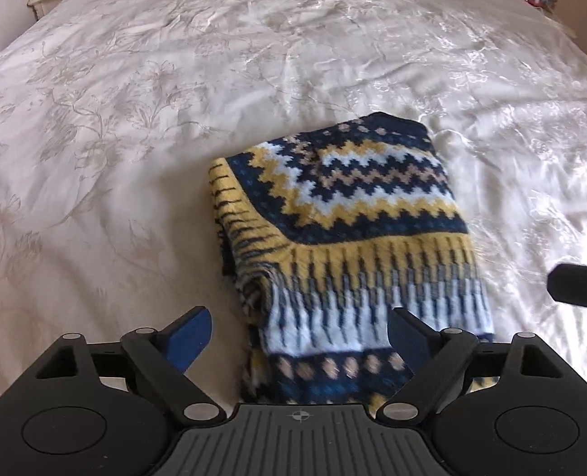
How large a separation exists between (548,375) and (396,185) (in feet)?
0.760

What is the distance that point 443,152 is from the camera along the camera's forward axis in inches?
13.56

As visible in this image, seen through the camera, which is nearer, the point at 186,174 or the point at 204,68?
the point at 186,174

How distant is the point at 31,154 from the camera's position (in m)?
0.319

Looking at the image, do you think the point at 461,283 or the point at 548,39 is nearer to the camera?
the point at 461,283

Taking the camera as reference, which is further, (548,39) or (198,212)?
(548,39)

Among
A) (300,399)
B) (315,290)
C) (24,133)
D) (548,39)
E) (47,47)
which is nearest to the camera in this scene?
(300,399)

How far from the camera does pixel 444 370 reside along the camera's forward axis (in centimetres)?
7.4

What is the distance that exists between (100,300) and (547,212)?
468mm

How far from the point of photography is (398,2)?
0.672 meters

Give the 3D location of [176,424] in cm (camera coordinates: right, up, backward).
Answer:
(-2.5, -4.0, -6.1)

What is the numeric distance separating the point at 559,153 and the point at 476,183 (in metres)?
0.207

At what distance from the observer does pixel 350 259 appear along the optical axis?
246 mm

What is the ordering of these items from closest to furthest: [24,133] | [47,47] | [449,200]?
[449,200], [24,133], [47,47]

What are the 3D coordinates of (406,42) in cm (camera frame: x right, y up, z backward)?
(20.2, 35.5, -51.4)

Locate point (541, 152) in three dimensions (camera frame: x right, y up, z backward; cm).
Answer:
(34.9, 12.2, -37.3)

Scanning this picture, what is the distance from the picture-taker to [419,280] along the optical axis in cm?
24.0

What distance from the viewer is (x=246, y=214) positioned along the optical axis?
0.871ft

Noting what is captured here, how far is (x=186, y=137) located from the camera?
33.3 centimetres

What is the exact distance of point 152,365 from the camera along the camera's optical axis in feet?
0.253

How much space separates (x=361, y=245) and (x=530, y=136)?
35.9 cm

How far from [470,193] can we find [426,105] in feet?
0.486

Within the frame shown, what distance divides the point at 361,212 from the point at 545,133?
0.384 meters
